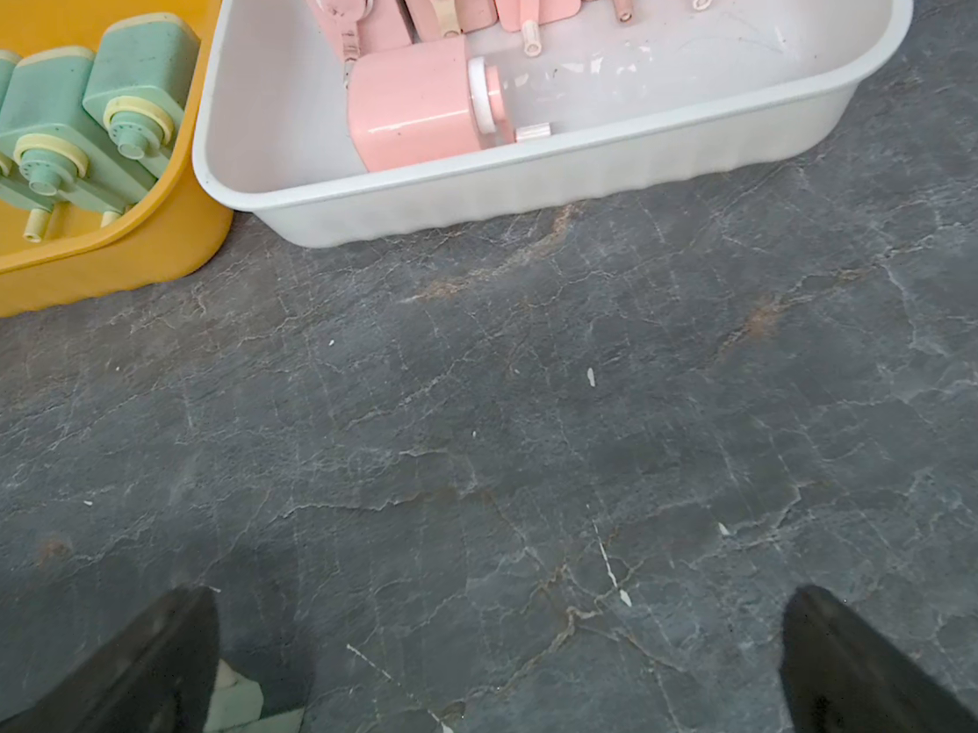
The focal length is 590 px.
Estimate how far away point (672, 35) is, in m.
0.366
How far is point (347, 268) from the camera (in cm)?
34.8
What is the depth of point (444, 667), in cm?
24.6
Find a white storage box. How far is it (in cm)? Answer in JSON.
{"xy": [680, 124], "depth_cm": 25.4}
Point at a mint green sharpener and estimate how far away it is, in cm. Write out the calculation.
Position in the image: (147, 51)
Edge pixels: (121, 153), (159, 13)
Span in the image = sqrt((159 - 121)**2 + (153 - 13)**2) = 145 px
Real span ~ 8.5 cm
Depth = focal length * real span / span in the image = 590 * 8.5 / 145 = 34.6 cm
